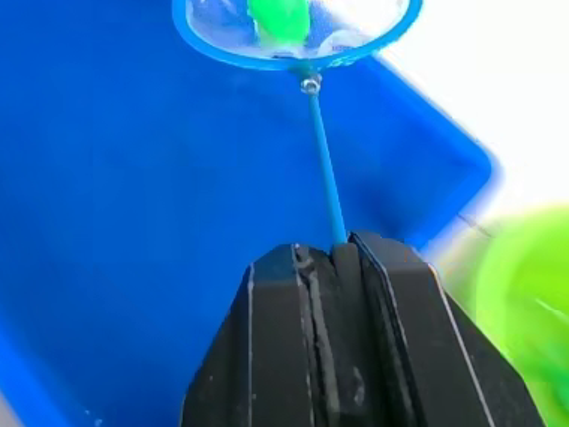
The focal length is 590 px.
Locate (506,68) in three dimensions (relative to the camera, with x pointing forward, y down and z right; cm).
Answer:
(36.3, -8.9, 13.7)

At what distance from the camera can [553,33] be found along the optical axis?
39.1cm

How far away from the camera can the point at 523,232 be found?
8.64 inches

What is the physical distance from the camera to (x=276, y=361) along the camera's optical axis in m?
0.06

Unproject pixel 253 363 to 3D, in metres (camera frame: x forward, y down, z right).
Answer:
(0.061, 0.016, -0.003)

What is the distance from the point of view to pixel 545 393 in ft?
0.77

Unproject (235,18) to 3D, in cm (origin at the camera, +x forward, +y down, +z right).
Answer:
(18.9, -6.2, -1.6)

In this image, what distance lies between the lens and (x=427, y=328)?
64 millimetres

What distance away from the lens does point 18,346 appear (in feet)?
0.61

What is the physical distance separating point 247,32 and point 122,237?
0.11 metres

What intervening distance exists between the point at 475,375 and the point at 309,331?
0.72 inches

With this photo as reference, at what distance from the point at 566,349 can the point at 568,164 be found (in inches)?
4.92

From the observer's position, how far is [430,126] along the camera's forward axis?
0.812ft

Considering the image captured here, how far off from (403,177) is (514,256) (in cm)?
6.7

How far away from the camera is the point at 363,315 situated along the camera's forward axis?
7.1 centimetres

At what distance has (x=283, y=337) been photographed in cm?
6.4

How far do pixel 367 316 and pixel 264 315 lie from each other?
0.50 inches
